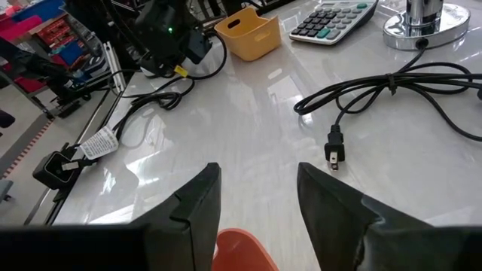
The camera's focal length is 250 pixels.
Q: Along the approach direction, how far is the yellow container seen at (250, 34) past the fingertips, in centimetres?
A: Approx. 39.8cm
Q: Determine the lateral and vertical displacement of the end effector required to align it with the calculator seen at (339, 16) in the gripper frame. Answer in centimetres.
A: Right 16.9cm and up 10.2cm
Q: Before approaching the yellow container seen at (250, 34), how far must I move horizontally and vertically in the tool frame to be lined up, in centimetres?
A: Right 0.6cm and up 7.0cm
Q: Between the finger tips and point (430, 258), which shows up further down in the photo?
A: Point (430, 258)
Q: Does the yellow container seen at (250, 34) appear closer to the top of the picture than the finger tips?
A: Yes
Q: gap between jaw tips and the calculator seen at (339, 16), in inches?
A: Approx. 17.7in
